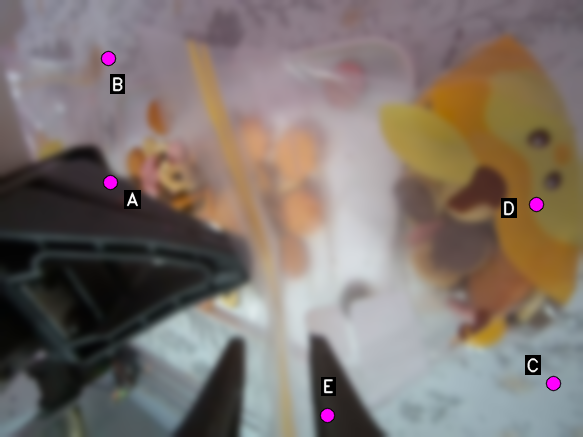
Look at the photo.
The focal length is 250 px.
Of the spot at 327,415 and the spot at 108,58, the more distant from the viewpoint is the spot at 108,58.
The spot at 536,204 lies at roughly 4.5 in from the camera.
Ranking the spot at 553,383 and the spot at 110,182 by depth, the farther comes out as the spot at 553,383.
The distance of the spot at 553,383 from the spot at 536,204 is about 5.5 in.
